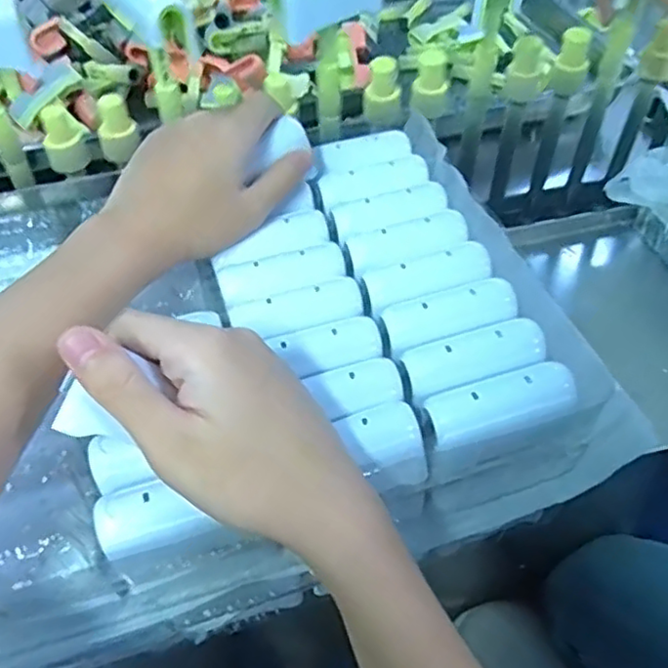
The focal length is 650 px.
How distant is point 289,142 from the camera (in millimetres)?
409

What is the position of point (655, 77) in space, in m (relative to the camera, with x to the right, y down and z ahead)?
(0.254, -0.202, 0.511)

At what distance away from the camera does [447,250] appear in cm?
37.9

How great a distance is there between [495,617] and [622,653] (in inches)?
4.30

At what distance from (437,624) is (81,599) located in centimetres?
17.0

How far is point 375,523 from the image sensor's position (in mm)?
249

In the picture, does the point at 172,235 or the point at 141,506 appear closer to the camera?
the point at 141,506

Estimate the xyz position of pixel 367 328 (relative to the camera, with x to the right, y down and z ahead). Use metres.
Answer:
(0.018, -0.003, 0.353)

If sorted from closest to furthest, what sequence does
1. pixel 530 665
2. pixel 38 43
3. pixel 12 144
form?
pixel 12 144
pixel 530 665
pixel 38 43

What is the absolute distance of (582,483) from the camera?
36.0 centimetres

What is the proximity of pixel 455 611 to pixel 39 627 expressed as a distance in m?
0.429

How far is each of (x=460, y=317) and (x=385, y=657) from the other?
0.567 ft

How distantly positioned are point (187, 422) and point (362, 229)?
19.9cm

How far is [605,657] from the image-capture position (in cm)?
52.5

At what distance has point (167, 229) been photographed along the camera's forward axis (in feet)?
1.139

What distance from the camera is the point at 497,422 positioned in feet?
1.045

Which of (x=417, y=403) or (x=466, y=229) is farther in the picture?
(x=466, y=229)

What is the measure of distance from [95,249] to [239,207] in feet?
0.289

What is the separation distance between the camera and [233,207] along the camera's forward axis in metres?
0.376

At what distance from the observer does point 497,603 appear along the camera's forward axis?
0.615 meters

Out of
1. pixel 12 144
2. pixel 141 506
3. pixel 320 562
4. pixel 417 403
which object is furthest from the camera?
pixel 12 144

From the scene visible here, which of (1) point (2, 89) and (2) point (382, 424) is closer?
(2) point (382, 424)

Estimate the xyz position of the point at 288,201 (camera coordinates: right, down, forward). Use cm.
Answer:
(-2.9, -8.5, 41.8)
